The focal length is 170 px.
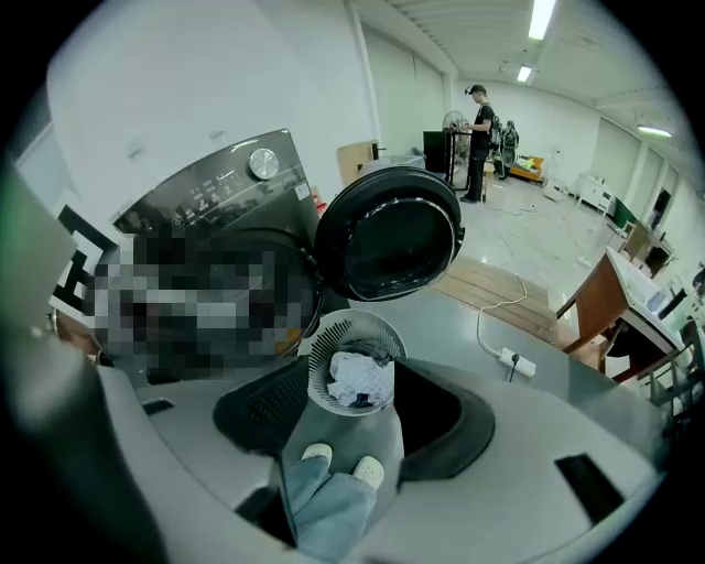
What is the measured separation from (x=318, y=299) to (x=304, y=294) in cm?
6.7

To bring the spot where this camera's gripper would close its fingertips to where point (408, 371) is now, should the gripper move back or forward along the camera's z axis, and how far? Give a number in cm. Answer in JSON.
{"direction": "back", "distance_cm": 3.1}

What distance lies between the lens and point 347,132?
1.221 metres

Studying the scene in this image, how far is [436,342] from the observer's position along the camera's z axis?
70.9cm

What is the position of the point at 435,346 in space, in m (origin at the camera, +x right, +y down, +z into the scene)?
(0.390, 0.314, 0.695)

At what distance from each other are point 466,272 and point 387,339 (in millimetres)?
937

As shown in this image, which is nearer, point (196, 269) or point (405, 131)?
point (196, 269)

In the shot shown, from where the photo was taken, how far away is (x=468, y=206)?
2.108 meters

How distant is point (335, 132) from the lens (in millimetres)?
1146

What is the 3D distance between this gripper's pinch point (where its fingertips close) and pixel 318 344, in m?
0.563

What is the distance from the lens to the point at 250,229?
0.318m

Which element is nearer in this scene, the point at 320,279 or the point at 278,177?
the point at 278,177

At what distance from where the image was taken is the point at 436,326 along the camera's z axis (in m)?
0.763

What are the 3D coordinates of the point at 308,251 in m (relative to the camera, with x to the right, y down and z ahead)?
(-0.126, -0.081, 0.477)

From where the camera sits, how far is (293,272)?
475 mm

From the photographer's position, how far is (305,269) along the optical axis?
50.6 cm

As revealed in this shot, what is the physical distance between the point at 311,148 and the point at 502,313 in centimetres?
173.5

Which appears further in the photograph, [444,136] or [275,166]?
[444,136]

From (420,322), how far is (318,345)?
513 millimetres

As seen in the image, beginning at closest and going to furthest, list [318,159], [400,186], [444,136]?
[400,186] → [318,159] → [444,136]

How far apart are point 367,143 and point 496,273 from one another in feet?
5.607

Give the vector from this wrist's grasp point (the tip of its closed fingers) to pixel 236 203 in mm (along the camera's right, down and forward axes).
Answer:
(-220, -202, 165)

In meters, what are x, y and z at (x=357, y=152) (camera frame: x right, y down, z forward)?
(0.055, -1.238, 1.394)

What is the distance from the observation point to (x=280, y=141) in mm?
288

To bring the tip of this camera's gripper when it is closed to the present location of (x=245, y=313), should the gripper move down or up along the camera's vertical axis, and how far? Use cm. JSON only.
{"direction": "down", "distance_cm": 3.6}

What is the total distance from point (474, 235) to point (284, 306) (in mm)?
2042

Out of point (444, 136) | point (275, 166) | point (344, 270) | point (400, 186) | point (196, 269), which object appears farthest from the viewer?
point (444, 136)
